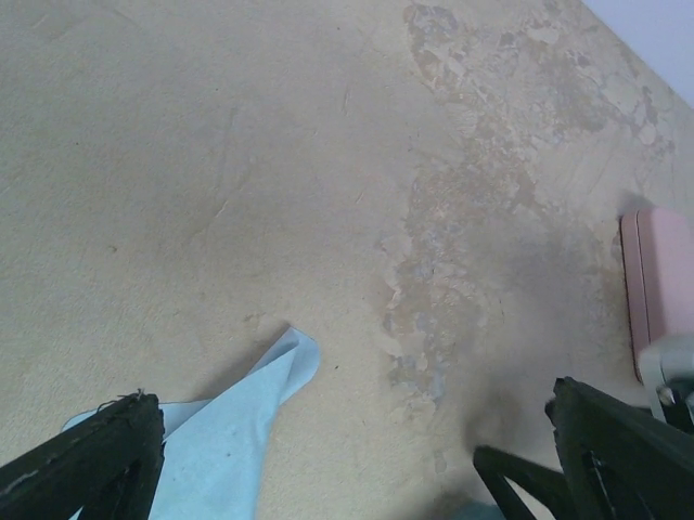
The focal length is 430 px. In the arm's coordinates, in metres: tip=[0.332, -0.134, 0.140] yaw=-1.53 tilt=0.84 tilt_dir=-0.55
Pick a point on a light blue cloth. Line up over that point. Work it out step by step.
Light blue cloth: at (215, 438)
Spot straight below the gripper: (215, 383)
Offset right in the image: about 0.000 m
Offset up in the image: about -0.024 m
Image right, in the arm's axes = (cos(yaw), sin(yaw)) = (cos(-1.53), sin(-1.53)) = (0.041, -0.999)
Image up, in the arm's axes = (-sin(yaw), cos(yaw)) = (0.999, 0.041)
Move = offset right * image right + offset up * image up = 0.000 * (0.041, -0.999) + (-0.024) * (0.999, 0.041) = (-0.024, -0.001) m
New position = tip + move = (0.332, -0.134) + (-0.024, -0.001) = (0.308, -0.135) m
Distance to move = sqrt((-0.024)^2 + (-0.001)^2) = 0.024 m
Lined up to begin with (within 0.02 m)? 0.024 >= 0.02, so no
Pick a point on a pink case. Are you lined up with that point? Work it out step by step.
Pink case: at (656, 238)
Spot straight below the gripper: (215, 383)
Offset right in the image: about 0.370 m
Offset up in the image: about 0.111 m
Image right, in the arm's axes = (cos(yaw), sin(yaw)) = (cos(-1.53), sin(-1.53)) = (0.041, -0.999)
Image up, in the arm's axes = (-sin(yaw), cos(yaw)) = (0.999, 0.041)
Move = offset right * image right + offset up * image up = 0.370 * (0.041, -0.999) + 0.111 * (0.999, 0.041) = (0.126, -0.365) m
New position = tip + move = (0.332, -0.134) + (0.126, -0.365) = (0.458, -0.499) m
Distance to move = sqrt(0.126^2 + (-0.365)^2) = 0.386 m
Lined up (within 0.02 m)? 0.386 >= 0.02, so no
